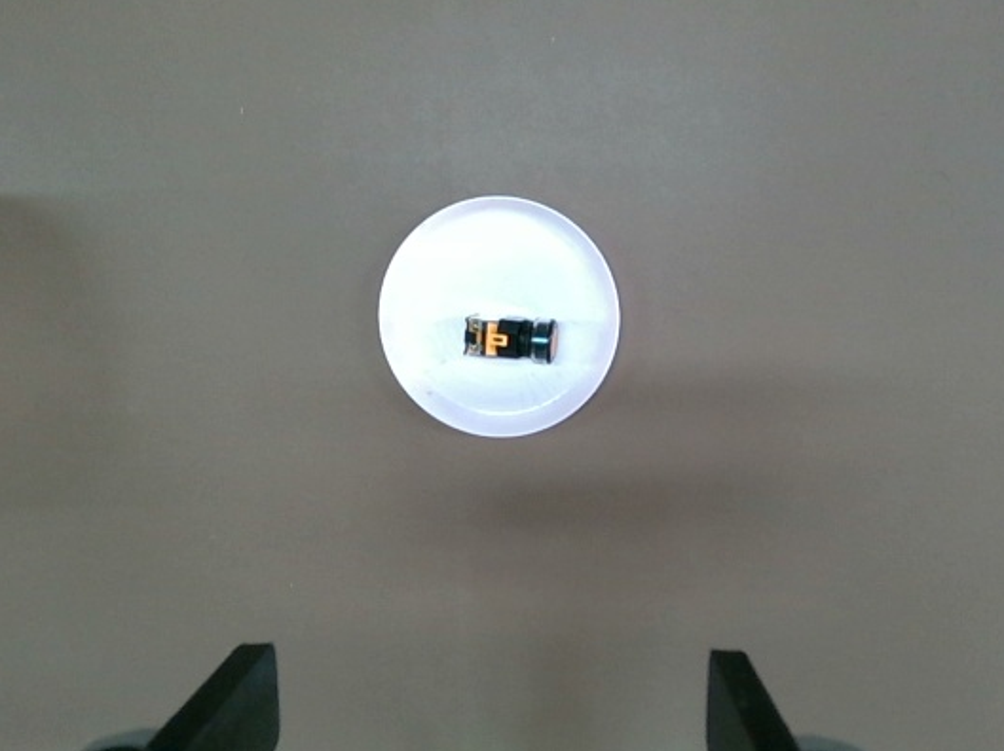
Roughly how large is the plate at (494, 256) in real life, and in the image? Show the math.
Real size ≈ 18.5 cm
Opposite edges: (500, 196), (500, 437)
Size in the image = 437 - 196 = 241 px
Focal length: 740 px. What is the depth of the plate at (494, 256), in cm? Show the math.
Depth = focal length · real size / size in the image = 740 · 18.5 / 241 = 56.8 cm
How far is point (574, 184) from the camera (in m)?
0.56
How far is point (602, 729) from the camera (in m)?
0.66
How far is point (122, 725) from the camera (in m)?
0.67
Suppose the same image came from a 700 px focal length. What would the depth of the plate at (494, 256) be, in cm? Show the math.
Depth = focal length · real size / size in the image = 700 · 18.5 / 241 = 53.7 cm
